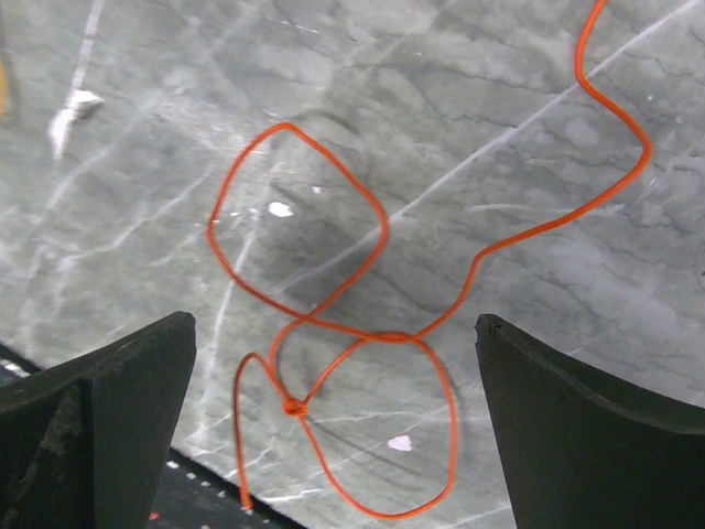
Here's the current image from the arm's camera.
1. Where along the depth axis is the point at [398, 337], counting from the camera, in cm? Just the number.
17.8
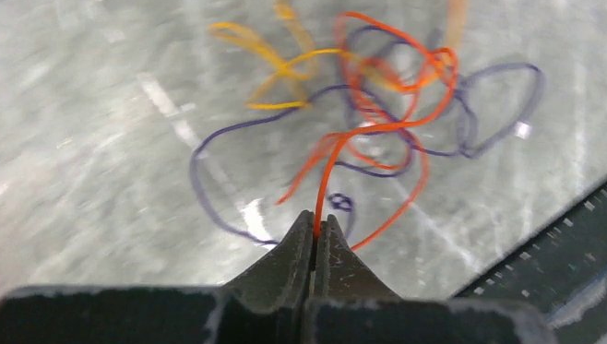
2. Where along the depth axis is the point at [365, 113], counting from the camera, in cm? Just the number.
22.3
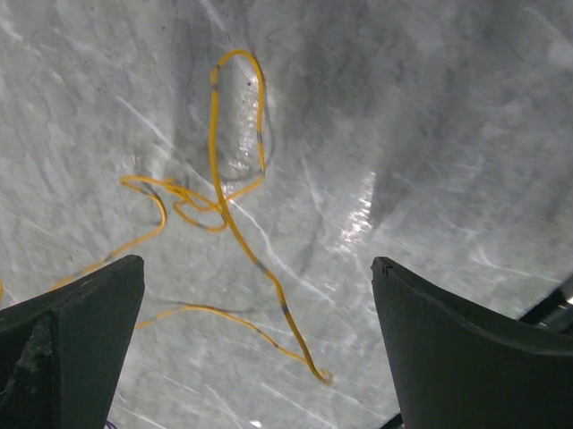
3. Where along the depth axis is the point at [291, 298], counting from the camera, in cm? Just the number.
19.4
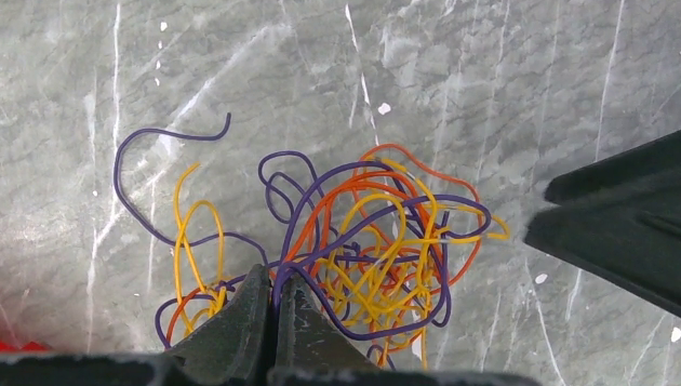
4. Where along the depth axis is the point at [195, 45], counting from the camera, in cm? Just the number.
24.9
